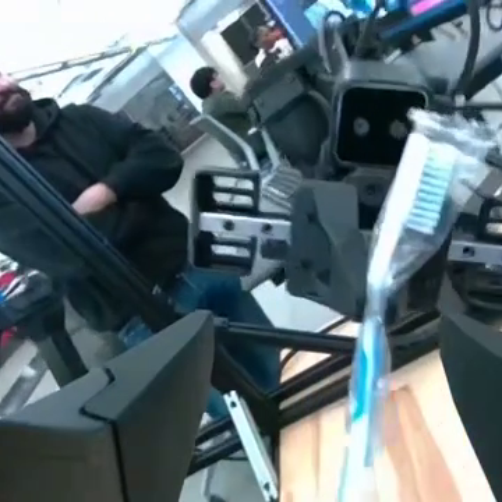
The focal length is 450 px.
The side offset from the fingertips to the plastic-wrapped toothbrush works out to 4.2 centimetres right.
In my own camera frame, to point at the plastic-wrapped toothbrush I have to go up.
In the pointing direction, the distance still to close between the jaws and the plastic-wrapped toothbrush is 5.3 centimetres.
